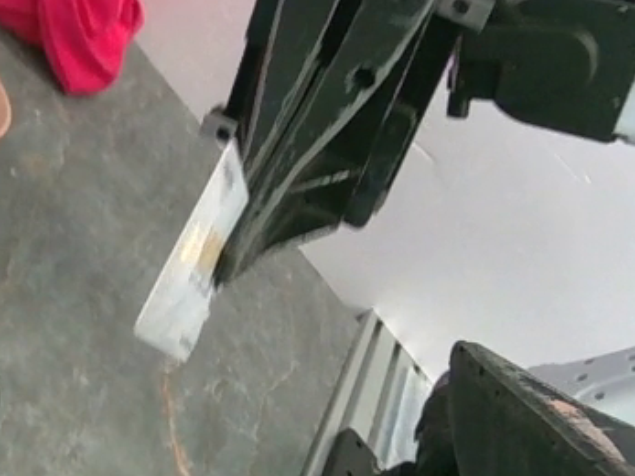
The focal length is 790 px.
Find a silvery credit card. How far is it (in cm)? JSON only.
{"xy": [176, 304], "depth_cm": 23.2}
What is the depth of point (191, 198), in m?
0.63
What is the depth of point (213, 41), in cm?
72.8
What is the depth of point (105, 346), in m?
0.45
